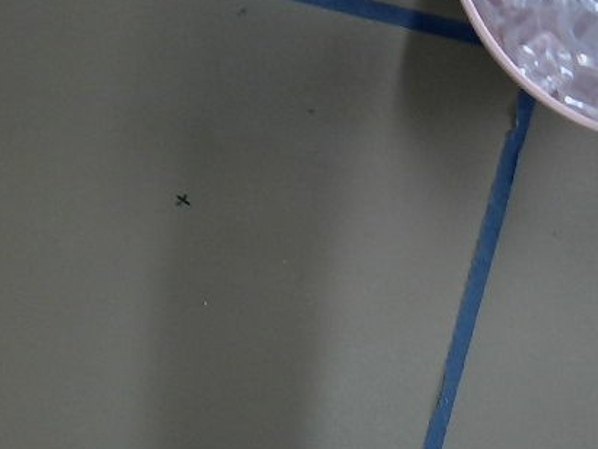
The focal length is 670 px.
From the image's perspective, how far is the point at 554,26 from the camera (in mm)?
293

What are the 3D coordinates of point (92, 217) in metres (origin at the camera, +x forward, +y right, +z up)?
(0.388, -0.114, 0.004)

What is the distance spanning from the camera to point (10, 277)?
0.40 meters

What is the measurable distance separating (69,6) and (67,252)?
13.5cm

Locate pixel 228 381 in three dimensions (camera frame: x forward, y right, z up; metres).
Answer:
(0.385, -0.039, -0.088)

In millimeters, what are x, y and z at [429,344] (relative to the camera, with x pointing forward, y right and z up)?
(369, 72, -67)

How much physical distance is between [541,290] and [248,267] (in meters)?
0.16

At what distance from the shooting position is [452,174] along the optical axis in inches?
14.17

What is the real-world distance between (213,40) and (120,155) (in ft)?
0.27

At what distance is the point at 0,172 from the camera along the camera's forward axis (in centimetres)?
39.2

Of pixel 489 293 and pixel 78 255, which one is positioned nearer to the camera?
pixel 489 293

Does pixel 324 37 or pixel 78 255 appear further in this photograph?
pixel 78 255

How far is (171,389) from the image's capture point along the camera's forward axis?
38.9 cm

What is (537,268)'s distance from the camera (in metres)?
0.36

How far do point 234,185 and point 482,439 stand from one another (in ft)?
0.64

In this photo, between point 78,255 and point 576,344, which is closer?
point 576,344

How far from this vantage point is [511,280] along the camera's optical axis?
360mm

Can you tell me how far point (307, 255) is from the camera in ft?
1.23

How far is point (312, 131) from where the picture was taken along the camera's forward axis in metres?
0.37

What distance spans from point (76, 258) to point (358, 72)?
0.615 feet

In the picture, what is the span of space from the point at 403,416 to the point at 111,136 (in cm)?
22.4
